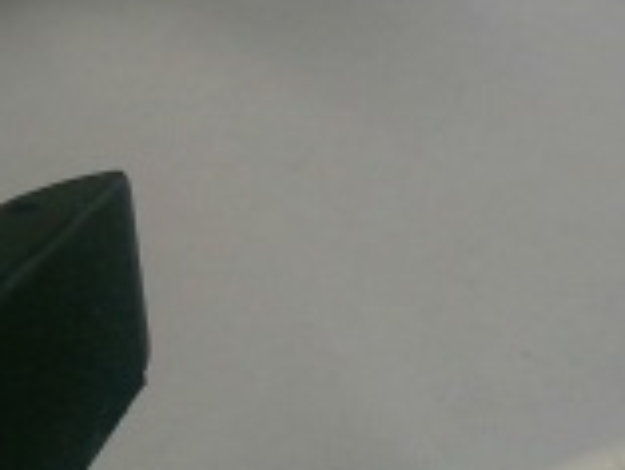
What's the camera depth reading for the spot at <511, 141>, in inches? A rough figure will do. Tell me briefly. In this image, the depth of the spot at <511, 141> is roughly 9 inches.
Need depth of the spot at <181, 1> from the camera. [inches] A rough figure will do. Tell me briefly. Measured from the camera, the spot at <181, 1> is 13 inches away.
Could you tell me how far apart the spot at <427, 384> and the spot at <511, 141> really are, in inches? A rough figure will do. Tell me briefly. distance from the spot at <427, 384> to the spot at <511, 141> is roughly 3 inches
